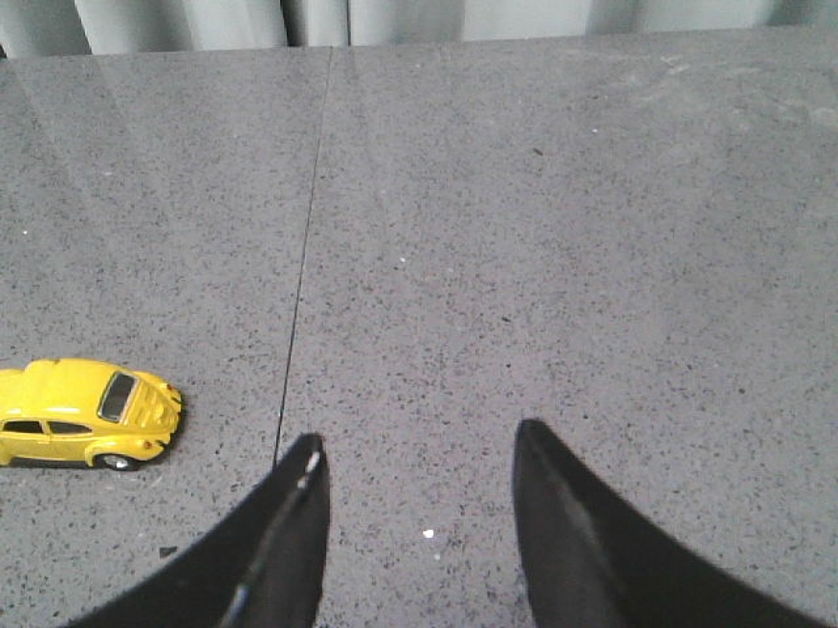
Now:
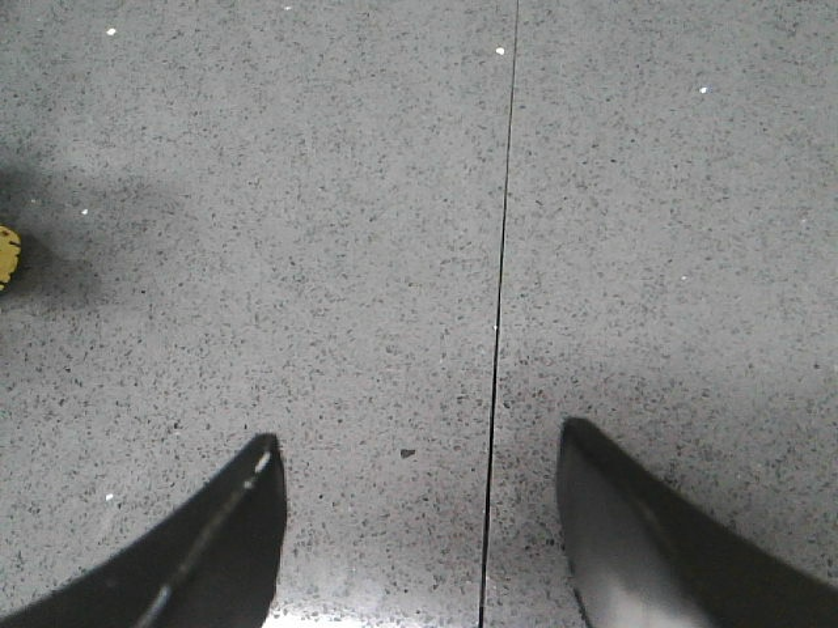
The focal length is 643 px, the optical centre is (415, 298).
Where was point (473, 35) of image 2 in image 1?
[276, 183]
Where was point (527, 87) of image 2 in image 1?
[321, 219]
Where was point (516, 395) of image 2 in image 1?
hidden
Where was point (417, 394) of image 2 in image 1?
[186, 488]
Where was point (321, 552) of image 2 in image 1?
out of view
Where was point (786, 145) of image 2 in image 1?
[540, 249]
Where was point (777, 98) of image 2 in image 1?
[530, 218]
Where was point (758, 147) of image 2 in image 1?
[518, 251]
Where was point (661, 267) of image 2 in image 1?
[440, 347]
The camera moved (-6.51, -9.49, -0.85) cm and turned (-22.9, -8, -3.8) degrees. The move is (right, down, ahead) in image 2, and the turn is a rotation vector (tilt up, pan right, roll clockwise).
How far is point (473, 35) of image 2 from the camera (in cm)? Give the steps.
Same point in image 1: (276, 183)
Lens distortion: small
With the camera's turn undone = (276, 183) rotated by (22.9, 8, 3.8) degrees = (372, -122)
Disparity in y = -122 - 35 = -157 px
Pixels from centre = -122 - 298 = -420 px
Depth = (focal length * move down - pixels from centre * move ahead) / disparity = (643 * (-9.49) - (-420) * (-0.85)) / (-157) = (-6102.07 - 357) / (-157) = -6459.07 / (-157) = 41.1 cm
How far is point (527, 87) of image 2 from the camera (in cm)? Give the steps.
Same point in image 1: (321, 219)
Lens distortion: small
With the camera's turn undone = (321, 219) rotated by (22.9, 8, 3.8) degrees = (421, -74)
Disparity in y = -74 - 87 = -161 px
Pixels from centre = -74 - 298 = -372 px
Depth = (focal length * move down - pixels from centre * move ahead) / disparity = (643 * (-9.49) - (-372) * (-0.85)) / (-161) = (-6102.07 - 316.2) / (-161) = -6418.27 / (-161) = 39.9 cm
